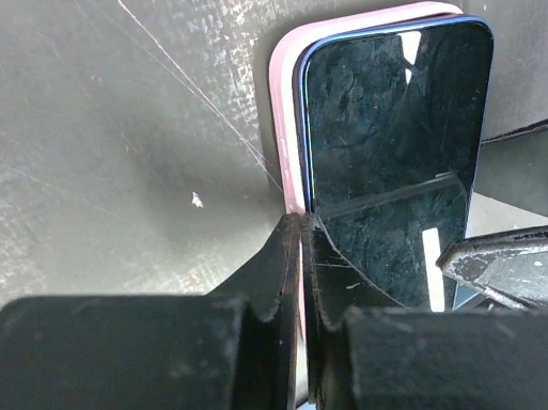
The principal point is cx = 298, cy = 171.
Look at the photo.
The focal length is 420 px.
Relative to the gripper's fingertips, what are the x, y and z of the blue phone? Camera axes x forward, y left, z up; units cm. (-1.4, -2.9, 4.3)
